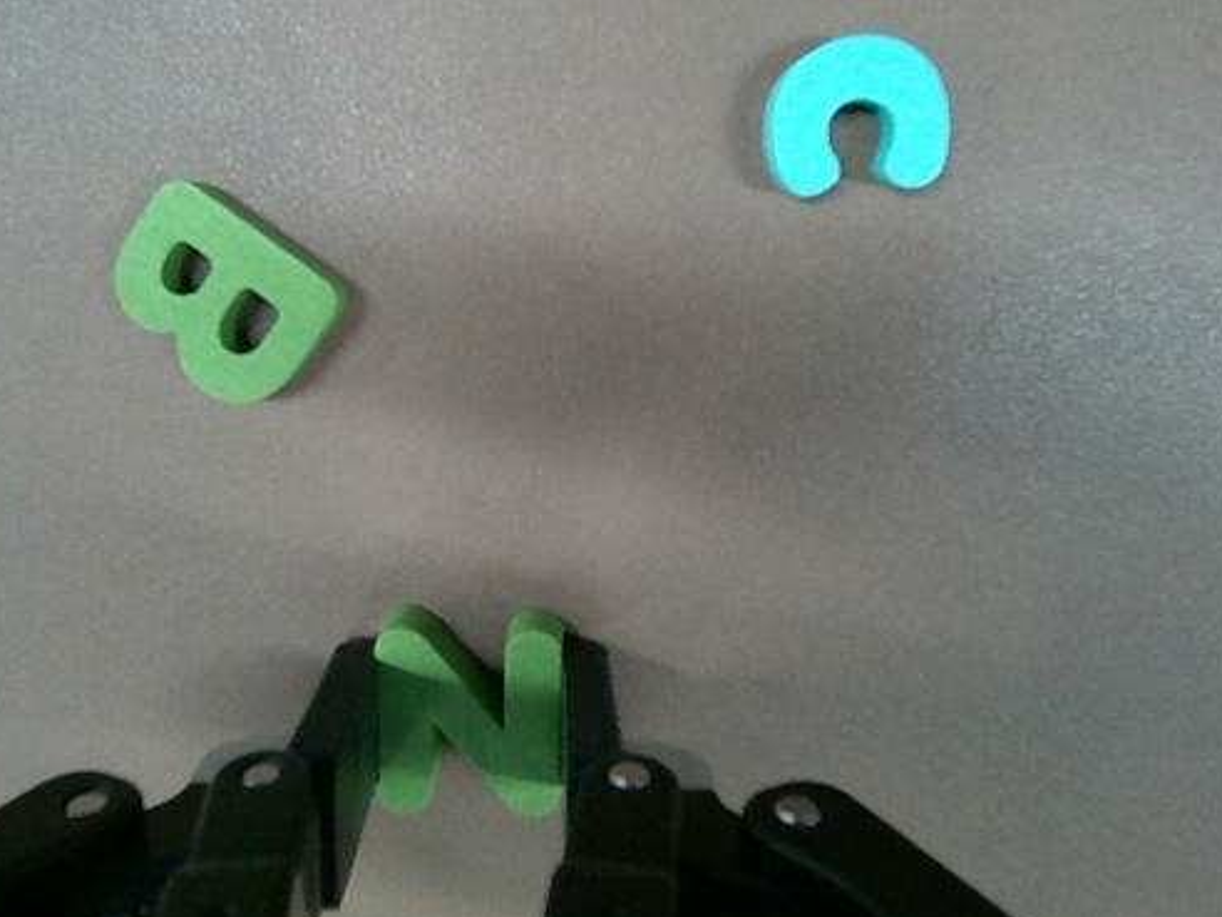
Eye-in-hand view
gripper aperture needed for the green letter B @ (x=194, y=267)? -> 3.1 centimetres
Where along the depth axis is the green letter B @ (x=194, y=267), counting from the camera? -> 14.6 centimetres
